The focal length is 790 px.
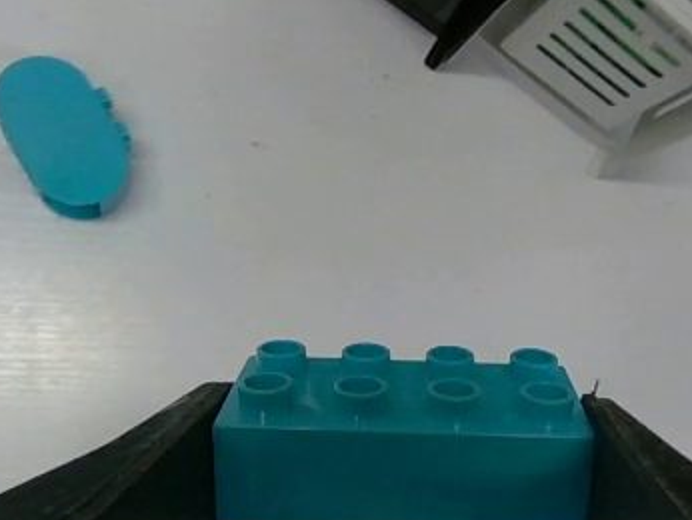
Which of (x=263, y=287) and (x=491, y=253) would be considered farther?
(x=491, y=253)

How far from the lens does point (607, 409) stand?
0.417ft

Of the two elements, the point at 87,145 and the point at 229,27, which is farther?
the point at 229,27

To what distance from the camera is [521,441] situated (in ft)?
0.405

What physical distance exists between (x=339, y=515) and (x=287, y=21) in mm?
313

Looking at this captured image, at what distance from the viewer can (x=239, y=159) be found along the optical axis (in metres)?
0.382

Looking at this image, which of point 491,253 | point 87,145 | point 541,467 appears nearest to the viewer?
point 541,467

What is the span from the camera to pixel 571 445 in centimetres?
12.3

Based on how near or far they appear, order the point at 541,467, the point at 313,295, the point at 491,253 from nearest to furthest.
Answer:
the point at 541,467 < the point at 313,295 < the point at 491,253

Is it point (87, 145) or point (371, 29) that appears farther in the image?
point (371, 29)

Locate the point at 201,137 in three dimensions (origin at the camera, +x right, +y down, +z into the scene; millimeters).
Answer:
(-66, -56, 379)

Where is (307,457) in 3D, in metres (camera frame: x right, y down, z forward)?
(-0.006, 0.032, 0.128)

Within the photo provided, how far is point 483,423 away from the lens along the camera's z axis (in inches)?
5.03

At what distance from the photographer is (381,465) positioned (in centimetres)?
12.7

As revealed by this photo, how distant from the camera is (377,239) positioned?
1.296 feet

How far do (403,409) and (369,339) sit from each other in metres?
0.254

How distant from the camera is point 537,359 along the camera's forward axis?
0.492 ft

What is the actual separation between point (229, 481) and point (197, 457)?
1.1 cm

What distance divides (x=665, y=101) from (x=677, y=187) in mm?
98

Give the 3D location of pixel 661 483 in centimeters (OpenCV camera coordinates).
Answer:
(3.9, 2.7, 9.1)

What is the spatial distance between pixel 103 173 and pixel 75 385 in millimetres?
91

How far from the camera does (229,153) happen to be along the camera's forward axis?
381mm

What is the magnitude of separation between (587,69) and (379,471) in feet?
0.997
